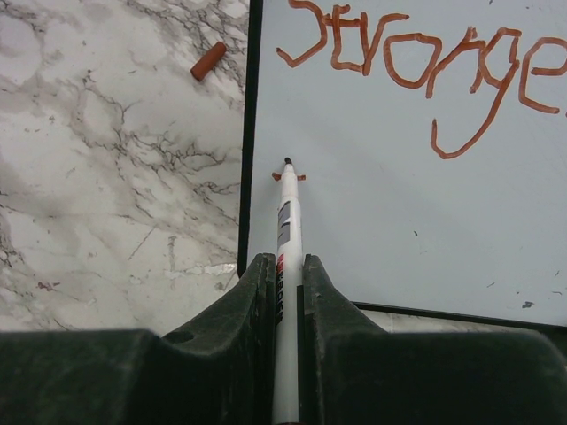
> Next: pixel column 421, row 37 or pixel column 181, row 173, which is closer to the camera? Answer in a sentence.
That's pixel column 421, row 37.
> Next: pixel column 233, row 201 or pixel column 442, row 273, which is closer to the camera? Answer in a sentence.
That's pixel column 442, row 273.
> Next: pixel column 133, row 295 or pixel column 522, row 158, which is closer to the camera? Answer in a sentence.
That's pixel column 522, row 158.
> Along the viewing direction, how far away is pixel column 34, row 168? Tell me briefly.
Estimated at 11.9 inches.
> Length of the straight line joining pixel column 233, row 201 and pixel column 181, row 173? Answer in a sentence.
That's roughly 1.9 inches.
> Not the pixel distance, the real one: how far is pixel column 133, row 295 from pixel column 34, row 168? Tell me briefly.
Close to 5.1 inches.
